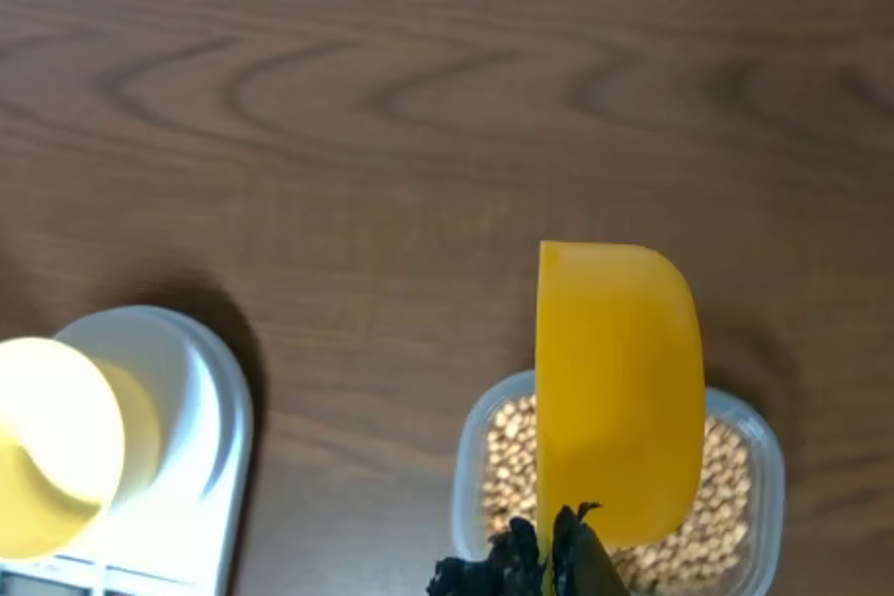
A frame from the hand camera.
- Toward which side of the image, left or right, must the yellow scoop @ x=621, y=387 move to be horizontally centred?
A) right
B) left
- B)
- Is the yellow scoop @ x=621, y=387 narrow enough for gripper fingers that max out at 60 millimeters?
A) No
B) Yes
- B)
